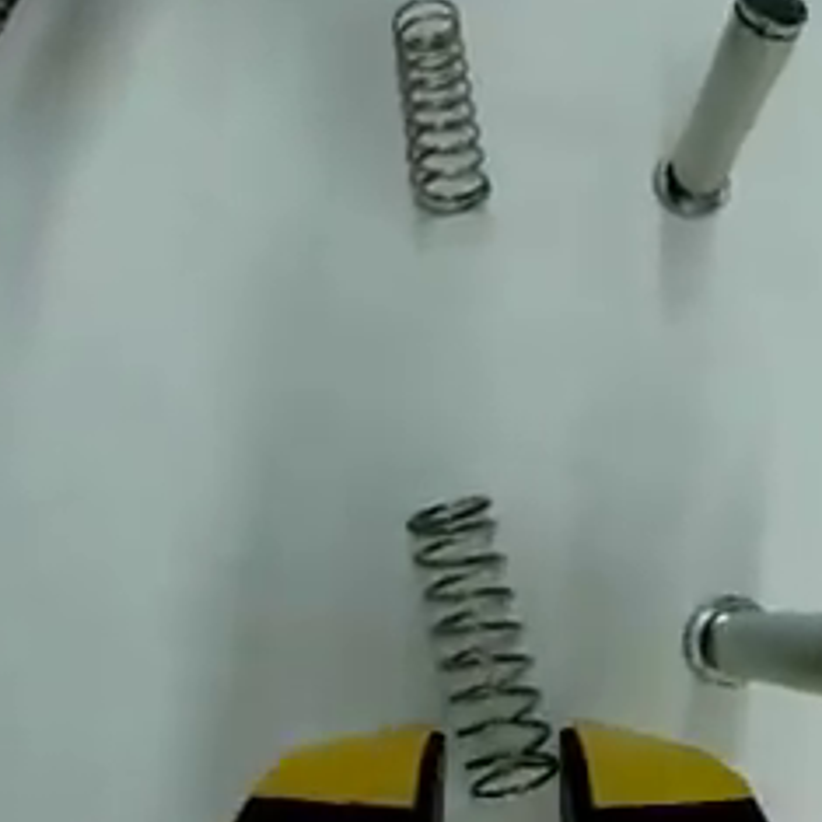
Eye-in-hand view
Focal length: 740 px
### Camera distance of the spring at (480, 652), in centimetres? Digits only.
12.4

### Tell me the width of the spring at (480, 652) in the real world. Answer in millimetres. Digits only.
16

